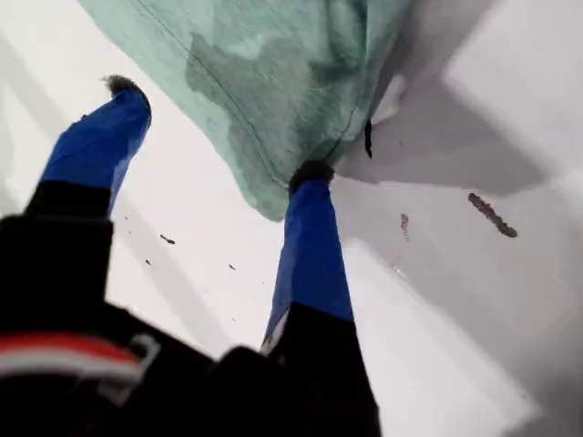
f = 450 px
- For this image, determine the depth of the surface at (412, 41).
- 141 mm
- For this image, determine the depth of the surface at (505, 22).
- 124 mm
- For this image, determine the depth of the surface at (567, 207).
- 135 mm
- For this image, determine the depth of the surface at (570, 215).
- 136 mm
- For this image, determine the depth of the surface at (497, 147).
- 139 mm
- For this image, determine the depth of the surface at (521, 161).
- 137 mm
